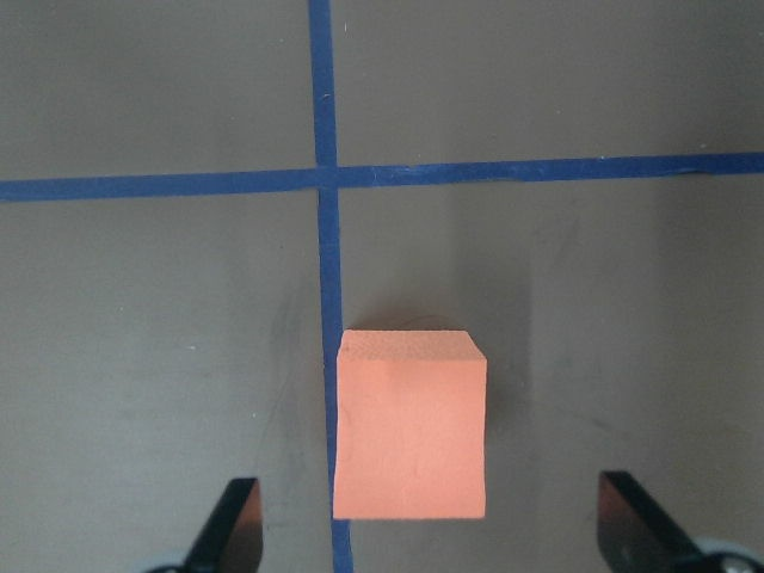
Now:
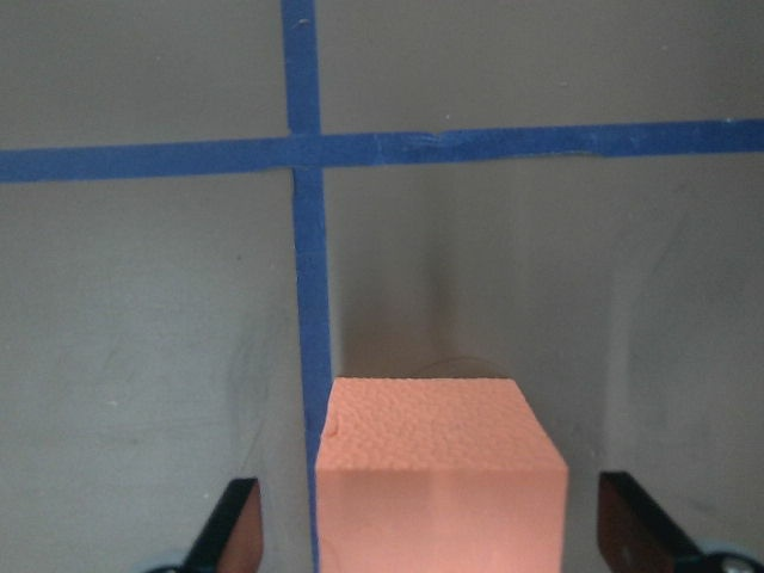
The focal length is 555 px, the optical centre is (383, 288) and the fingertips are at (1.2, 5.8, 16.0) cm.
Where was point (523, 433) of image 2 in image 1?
[465, 350]
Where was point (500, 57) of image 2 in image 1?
[453, 117]
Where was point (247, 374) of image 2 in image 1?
[285, 327]
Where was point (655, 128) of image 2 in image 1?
[555, 163]
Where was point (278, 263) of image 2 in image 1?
[307, 251]
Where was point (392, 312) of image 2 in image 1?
[383, 285]
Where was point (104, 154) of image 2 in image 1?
[193, 179]
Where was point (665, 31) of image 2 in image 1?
[559, 101]
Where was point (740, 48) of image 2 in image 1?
[608, 111]
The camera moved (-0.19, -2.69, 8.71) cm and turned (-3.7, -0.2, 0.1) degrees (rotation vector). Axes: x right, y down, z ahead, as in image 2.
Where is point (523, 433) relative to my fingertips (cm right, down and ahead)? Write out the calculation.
Same point in image 1: (465, 350)
Lens distortion: small
Corrected for the turn = (465, 350) rotated by (3.7, 0.2, -0.1) degrees = (467, 314)
Disparity in y = 314 - 433 = -119 px
Pixels from centre = 314 - 288 = 26 px
Depth = (focal length · move down - pixels from centre · move ahead) / disparity = (555 · (-2.69) - 26 · 8.71) / (-119) = (-1492.95 - 226.46) / (-119) = -1719.41 / (-119) = 14.4 cm
Right of the camera = (x - centre x) · depth / focal length = (523 - 383) · 14.4 / 555 = 3.6 cm
Down from the camera = (y - centre y) · depth / focal length = (433 - 288) · 14.4 / 555 = 3.8 cm
Offset = (right, down, depth) - fingertips = (3.6, 3.8, 14.4) - (1.2, 5.8, 16.0) = (2.4, -2.0, -1.6) cm
Between the fingers? no
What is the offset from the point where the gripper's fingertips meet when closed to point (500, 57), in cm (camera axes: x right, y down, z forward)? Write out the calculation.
Same point in image 1: (453, 117)
Lens distortion: small
Corrected for the turn = (453, 117) rotated by (3.7, 0.2, -0.1) degrees = (456, 77)
Disparity in x = 456 - 500 = -44 px
Pixels from centre = 456 - 383 = 73 px
Depth = (focal length · move right - pixels from centre · move ahead) / disparity = (555 · (-0.19) - 73 · 8.71) / (-44) = (-105.45 - 635.83) / (-44) = -741.28 / (-44) = 16.8 cm
Right of the camera = (x - centre x) · depth / focal length = (500 - 383) · 16.8 / 555 = 3.5 cm
Down from the camera = (y - centre y) · depth / focal length = (57 - 288) · 16.8 / 555 = -7.0 cm
Offset = (right, down, depth) - fingertips = (3.5, -7.0, 16.8) - (1.2, 5.8, 16.0) = (2.3, -12.8, 0.8) cm
Between the fingers? no
